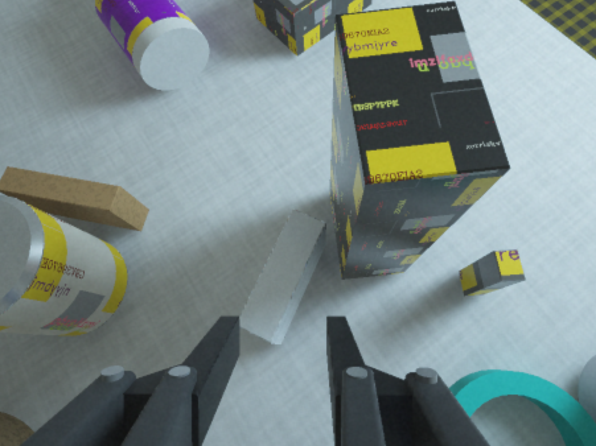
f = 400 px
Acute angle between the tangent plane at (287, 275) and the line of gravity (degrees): 90
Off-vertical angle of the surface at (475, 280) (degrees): 0
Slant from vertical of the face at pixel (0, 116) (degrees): 90
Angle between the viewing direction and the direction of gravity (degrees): 17
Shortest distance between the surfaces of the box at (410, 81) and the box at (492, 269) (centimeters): 4
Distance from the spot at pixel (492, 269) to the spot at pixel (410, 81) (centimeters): 16
